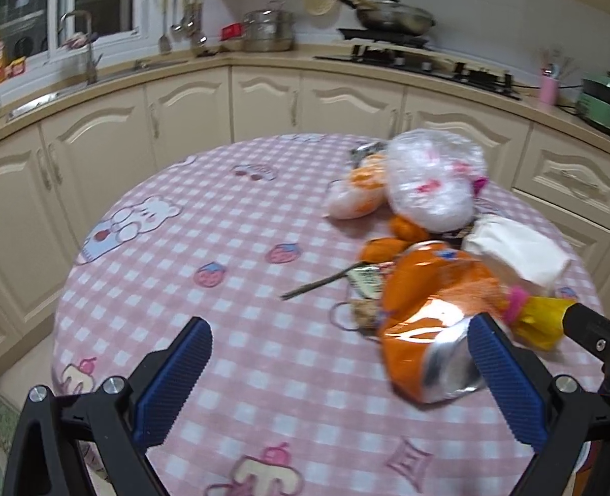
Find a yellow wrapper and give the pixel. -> <539, 317>
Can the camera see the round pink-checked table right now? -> Yes.
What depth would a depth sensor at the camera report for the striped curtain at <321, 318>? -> No striped curtain in view.
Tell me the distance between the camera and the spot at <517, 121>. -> Approx. 67.8cm.
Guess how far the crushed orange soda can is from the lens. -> Approx. 17.7cm.
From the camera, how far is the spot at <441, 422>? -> Approx. 15.0cm.
